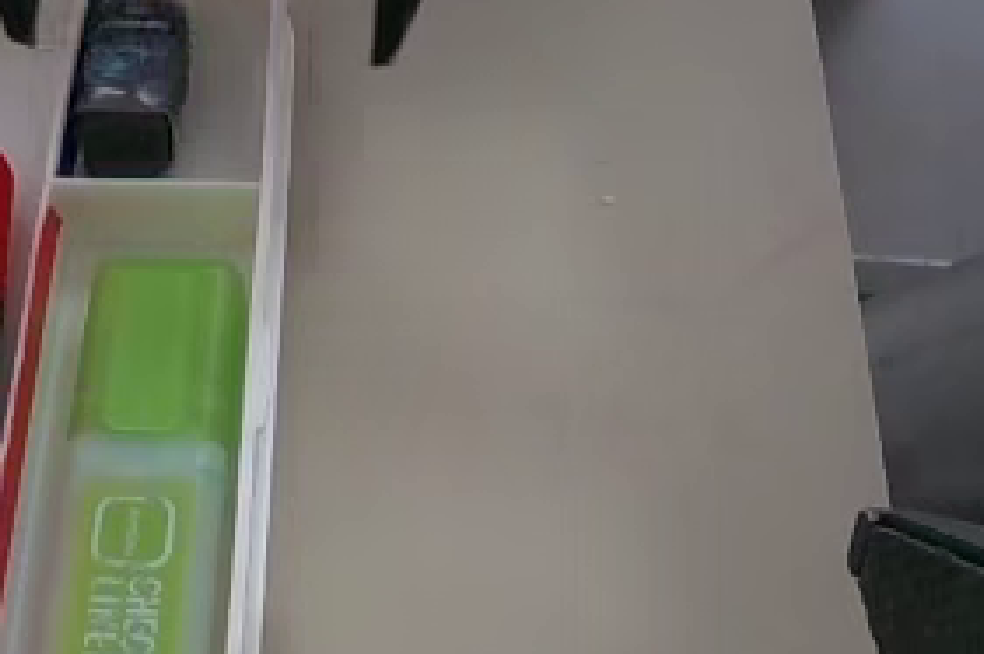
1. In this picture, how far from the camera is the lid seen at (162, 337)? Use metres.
0.215 m
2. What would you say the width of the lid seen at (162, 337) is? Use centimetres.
2.5 cm
